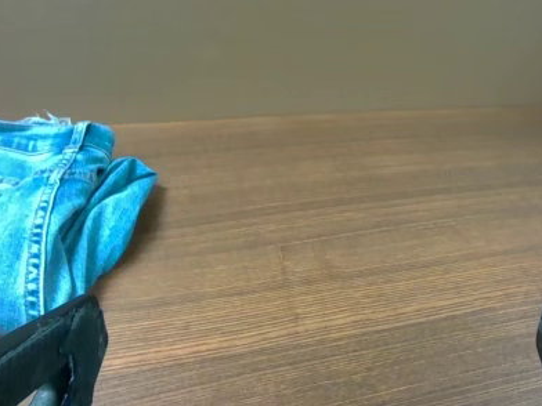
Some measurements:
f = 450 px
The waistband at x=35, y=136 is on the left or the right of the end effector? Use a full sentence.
With respect to the fingers, the waistband at x=35, y=136 is located on the left.
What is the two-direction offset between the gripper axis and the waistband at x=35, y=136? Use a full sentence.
To center the waistband at x=35, y=136 on the tool axis, the gripper moves 27.3 cm to the left and 9.1 cm down.
